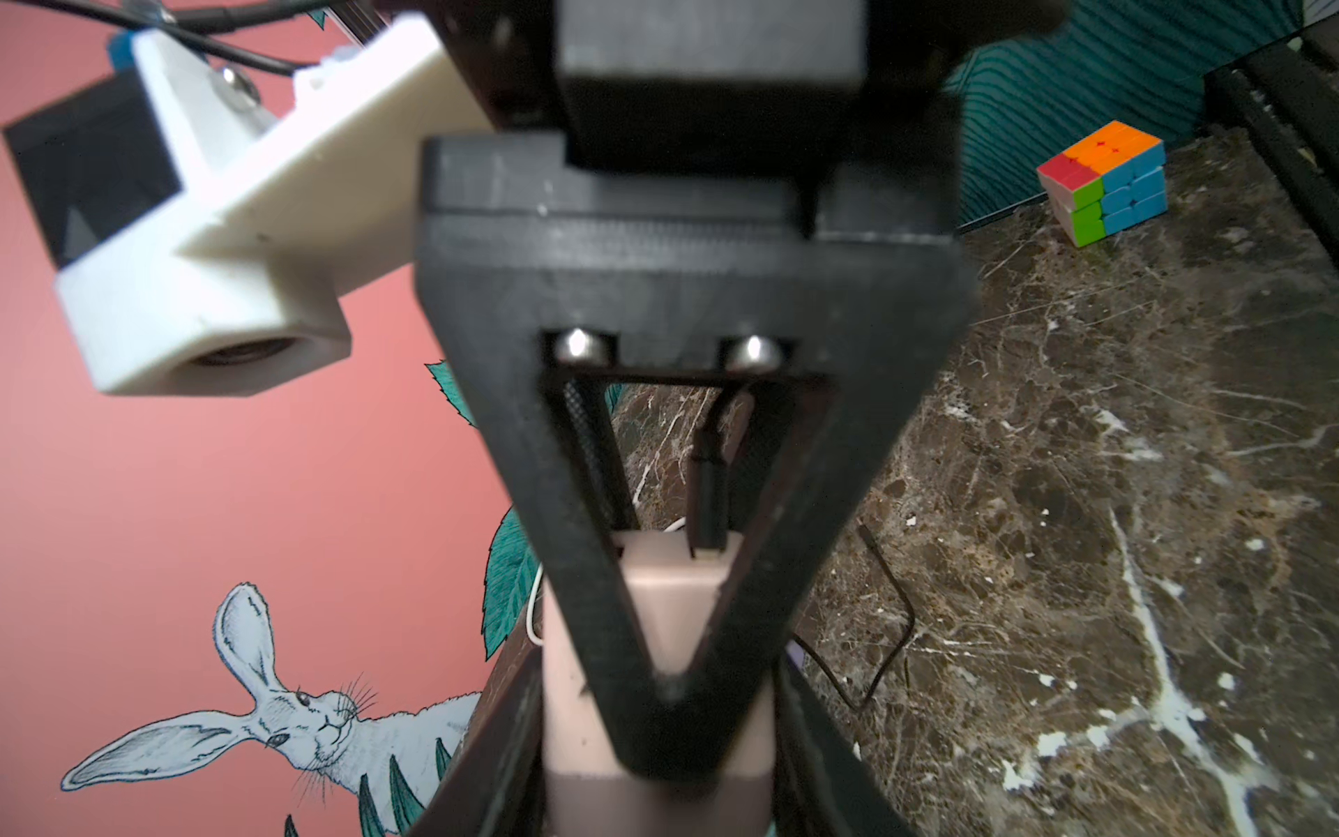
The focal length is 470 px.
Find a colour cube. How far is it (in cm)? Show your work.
Location: (1104, 181)
Edge pixels: (1090, 135), (1129, 226)
Size in the image = √((1129 - 1090)² + (226 - 135)²) = 99 px
True size ≈ 7.6 cm
Distance = focal length × true size / size in the image = 470 × 7.6 / 99 = 36.1 cm
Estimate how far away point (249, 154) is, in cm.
8.4
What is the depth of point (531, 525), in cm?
6.3
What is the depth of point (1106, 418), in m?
0.308
